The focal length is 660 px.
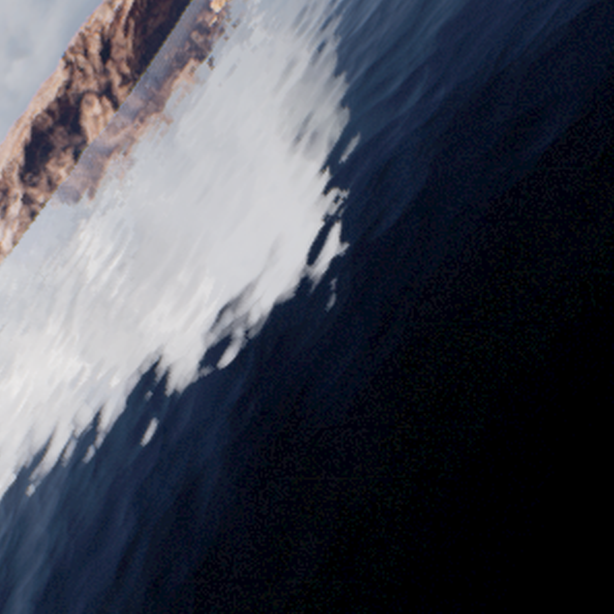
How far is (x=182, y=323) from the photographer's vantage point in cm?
4765

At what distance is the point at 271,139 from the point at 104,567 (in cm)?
3579

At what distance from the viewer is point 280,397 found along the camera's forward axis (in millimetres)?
31752

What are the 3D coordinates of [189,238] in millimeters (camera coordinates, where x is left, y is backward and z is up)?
(10220, -58231, 5705)

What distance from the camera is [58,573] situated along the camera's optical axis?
39.3 m

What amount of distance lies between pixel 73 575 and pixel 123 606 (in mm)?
7806

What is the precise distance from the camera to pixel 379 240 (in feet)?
109

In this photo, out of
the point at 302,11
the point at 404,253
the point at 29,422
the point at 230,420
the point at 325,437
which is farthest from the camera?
the point at 302,11

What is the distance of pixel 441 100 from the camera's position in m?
36.9

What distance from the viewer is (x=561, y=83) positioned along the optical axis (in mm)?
29414

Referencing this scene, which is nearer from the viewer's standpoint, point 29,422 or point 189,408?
point 189,408

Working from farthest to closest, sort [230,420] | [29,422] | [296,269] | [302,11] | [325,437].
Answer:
[302,11]
[29,422]
[296,269]
[230,420]
[325,437]

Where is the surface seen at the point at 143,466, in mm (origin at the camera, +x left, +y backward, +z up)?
(9807, -38959, -9614)

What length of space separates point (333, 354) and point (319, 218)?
12307 millimetres

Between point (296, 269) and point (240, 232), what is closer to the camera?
point (296, 269)

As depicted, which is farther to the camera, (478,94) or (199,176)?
(199,176)

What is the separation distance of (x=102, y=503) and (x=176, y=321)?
14.4m

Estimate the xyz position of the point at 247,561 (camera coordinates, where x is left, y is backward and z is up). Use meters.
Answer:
(2.48, -26.34, -10.50)

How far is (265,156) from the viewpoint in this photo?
54.8m

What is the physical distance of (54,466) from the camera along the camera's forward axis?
51.2m

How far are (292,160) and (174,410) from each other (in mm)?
20605

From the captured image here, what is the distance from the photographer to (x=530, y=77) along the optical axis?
31.6 metres

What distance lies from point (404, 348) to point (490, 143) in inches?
427
